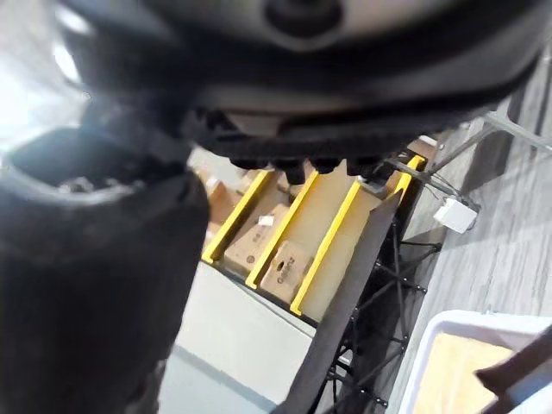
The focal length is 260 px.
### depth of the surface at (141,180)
Roughly 6.1 cm.

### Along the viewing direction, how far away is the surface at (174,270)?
Roughly 6.6 cm.

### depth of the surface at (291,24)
Roughly 4.3 cm.

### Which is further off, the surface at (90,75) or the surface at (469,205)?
The surface at (469,205).

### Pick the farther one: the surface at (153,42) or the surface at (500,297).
The surface at (500,297).

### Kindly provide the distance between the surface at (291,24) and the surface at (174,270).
Roughly 6.0 cm.

